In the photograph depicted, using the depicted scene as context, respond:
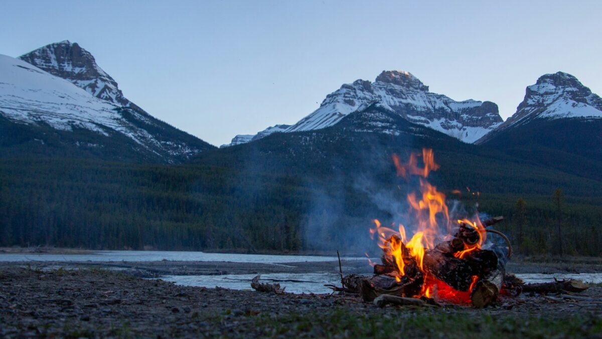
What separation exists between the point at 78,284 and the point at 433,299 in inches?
496

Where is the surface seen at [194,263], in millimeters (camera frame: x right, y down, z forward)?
(-10808, 9511, 52250)

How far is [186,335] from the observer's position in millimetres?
8594

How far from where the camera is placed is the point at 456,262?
1439 centimetres

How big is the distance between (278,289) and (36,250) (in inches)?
2888

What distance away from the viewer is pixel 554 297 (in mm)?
16531

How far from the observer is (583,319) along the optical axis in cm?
884

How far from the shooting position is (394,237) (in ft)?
53.1

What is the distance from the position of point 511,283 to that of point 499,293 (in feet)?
8.09

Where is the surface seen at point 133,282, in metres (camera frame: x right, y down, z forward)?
(-6.80, 4.59, 20.95)

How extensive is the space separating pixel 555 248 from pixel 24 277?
70.9 metres

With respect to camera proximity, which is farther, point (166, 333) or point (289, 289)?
point (289, 289)

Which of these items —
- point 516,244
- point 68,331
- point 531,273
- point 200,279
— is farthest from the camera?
point 516,244

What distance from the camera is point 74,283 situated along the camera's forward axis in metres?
18.7

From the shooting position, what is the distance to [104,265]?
4466cm

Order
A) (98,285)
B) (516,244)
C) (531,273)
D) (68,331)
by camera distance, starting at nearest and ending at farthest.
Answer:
1. (68,331)
2. (98,285)
3. (531,273)
4. (516,244)

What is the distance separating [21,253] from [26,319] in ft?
242

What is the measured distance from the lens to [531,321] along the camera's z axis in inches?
350

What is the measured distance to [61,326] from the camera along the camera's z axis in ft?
31.2

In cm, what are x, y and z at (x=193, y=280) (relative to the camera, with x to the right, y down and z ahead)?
(-630, 655, 3033)

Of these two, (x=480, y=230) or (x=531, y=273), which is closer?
(x=480, y=230)

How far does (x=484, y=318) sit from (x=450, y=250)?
205 inches

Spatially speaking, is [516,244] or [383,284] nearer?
[383,284]
